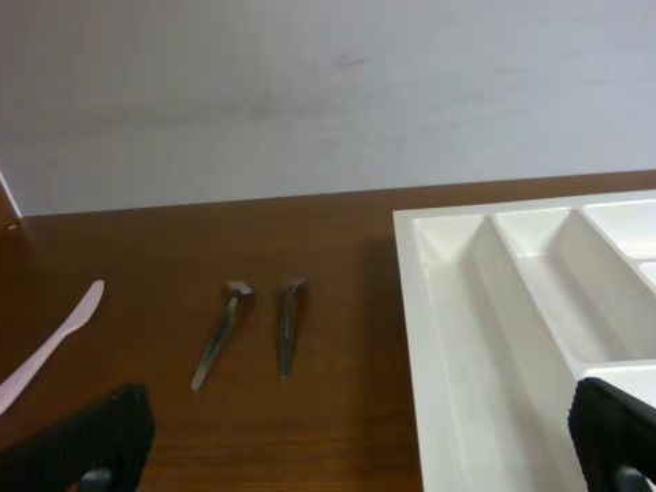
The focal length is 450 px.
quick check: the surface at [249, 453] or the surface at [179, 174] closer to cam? The surface at [249, 453]
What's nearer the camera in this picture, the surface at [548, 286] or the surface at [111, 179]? The surface at [548, 286]
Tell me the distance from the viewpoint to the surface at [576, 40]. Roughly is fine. 20 inches
